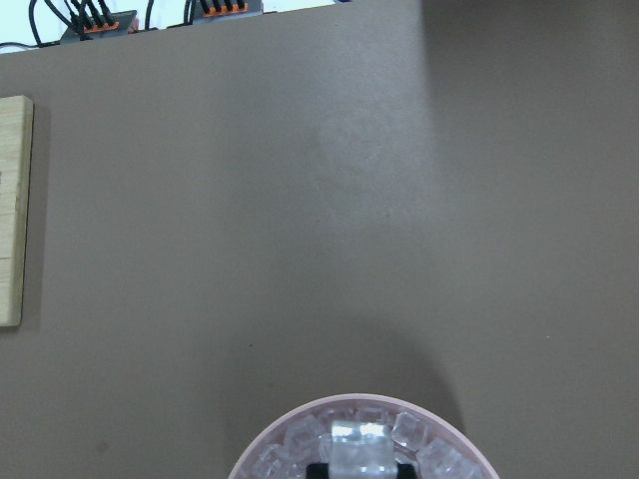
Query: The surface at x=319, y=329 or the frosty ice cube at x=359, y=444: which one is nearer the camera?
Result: The frosty ice cube at x=359, y=444.
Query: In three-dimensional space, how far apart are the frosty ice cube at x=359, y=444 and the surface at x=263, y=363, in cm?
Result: 25.2 cm.
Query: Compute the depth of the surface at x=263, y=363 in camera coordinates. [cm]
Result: 41.5 cm.
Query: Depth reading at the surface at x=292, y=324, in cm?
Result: 42.0 cm.
